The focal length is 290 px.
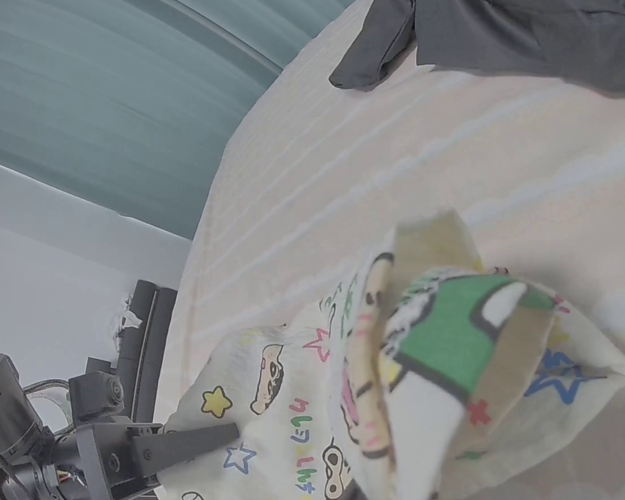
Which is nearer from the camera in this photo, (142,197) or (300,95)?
(300,95)

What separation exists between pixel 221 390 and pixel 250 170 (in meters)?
0.61

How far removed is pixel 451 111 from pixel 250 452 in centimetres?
29.1

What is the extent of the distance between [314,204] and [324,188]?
0.072 feet

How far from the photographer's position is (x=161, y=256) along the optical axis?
7.800 feet

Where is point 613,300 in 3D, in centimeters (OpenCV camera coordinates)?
(12.1, 1.4, 7.8)

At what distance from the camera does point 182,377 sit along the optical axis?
573 mm

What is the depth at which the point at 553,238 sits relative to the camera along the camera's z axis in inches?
4.39

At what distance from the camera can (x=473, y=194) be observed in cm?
16.5

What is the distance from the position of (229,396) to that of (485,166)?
0.23m

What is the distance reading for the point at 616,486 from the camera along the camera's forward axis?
44mm

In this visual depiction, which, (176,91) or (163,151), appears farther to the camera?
(163,151)

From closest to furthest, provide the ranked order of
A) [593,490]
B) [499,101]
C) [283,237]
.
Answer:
[593,490] → [499,101] → [283,237]

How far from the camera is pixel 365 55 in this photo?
0.35 meters

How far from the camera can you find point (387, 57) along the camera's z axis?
12.94 inches

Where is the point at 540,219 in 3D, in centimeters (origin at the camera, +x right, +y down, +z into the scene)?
(11.4, -2.2, 12.2)

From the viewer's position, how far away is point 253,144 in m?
0.85

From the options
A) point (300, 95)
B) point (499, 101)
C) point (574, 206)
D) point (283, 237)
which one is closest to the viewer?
point (574, 206)

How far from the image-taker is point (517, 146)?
151 millimetres

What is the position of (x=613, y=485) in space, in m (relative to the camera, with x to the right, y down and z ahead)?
(0.107, 0.082, 0.045)

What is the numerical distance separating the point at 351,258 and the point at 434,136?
4.73 inches

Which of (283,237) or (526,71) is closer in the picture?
(526,71)

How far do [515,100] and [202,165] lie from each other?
2.01 meters
